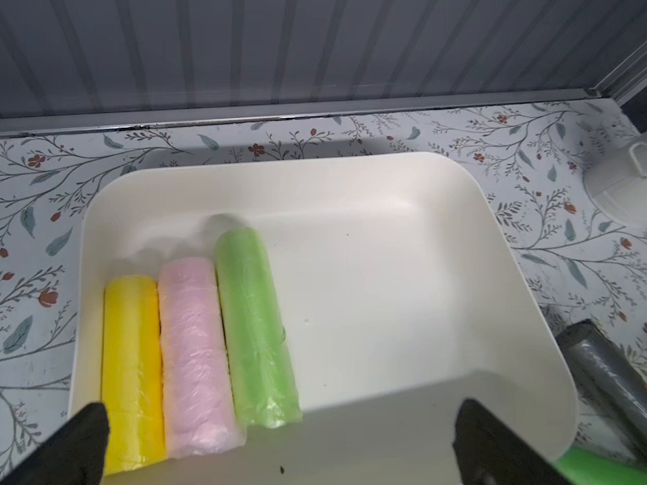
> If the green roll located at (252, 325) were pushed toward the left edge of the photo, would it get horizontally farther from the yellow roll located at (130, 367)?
No
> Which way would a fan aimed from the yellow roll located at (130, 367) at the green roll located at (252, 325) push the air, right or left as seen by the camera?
Right
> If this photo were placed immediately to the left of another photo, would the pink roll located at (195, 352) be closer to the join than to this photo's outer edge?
No
